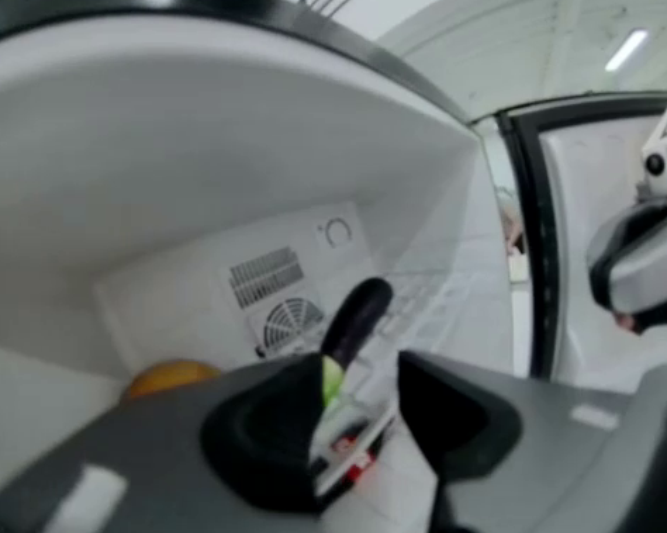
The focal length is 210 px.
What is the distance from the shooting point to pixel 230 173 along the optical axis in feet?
0.287

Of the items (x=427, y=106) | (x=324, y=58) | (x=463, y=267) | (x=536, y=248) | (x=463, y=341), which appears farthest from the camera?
(x=463, y=341)

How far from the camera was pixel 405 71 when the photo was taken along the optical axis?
0.071 metres

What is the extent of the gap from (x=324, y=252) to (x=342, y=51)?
0.835 feet

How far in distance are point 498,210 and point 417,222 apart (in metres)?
0.105

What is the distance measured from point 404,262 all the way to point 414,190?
109 millimetres

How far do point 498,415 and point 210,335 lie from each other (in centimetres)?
23.7

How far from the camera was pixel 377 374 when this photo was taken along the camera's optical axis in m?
0.141

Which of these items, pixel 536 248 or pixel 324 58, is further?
pixel 536 248

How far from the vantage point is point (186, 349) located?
0.615 feet

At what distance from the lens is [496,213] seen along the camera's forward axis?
7.51 inches

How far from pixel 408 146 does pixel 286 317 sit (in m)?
0.214

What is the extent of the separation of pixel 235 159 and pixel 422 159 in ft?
0.622

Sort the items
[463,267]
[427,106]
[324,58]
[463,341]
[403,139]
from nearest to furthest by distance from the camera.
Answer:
[324,58] → [427,106] → [403,139] → [463,267] → [463,341]

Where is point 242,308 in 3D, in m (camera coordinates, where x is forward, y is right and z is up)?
(0.227, -0.100, -0.047)

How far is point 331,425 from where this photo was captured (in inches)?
11.15

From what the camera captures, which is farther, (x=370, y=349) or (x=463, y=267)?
(x=463, y=267)

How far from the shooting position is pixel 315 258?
288 millimetres

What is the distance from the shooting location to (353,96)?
0.058m

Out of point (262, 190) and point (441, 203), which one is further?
point (441, 203)

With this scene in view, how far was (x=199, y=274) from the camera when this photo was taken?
0.200 meters

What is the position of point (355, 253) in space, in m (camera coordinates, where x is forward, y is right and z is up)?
(0.331, 0.034, 0.020)

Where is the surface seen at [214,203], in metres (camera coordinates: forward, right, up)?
(0.117, -0.072, 0.037)
